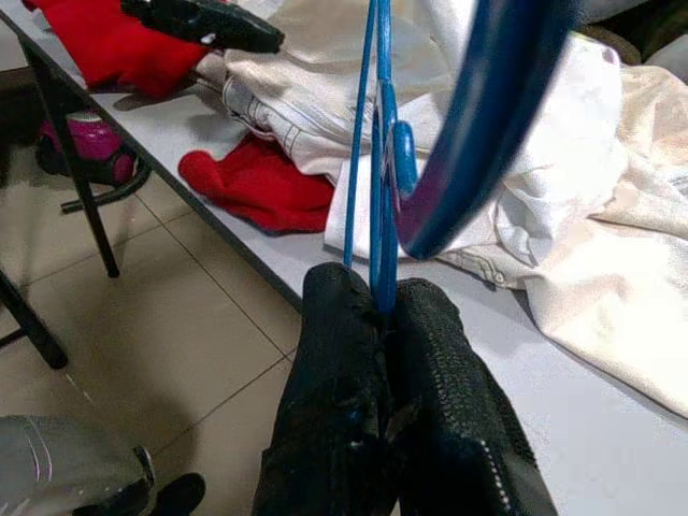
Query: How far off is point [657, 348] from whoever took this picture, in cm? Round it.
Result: ~27 cm
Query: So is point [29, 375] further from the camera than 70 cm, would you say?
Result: yep
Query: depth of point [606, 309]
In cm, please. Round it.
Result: ~29 cm
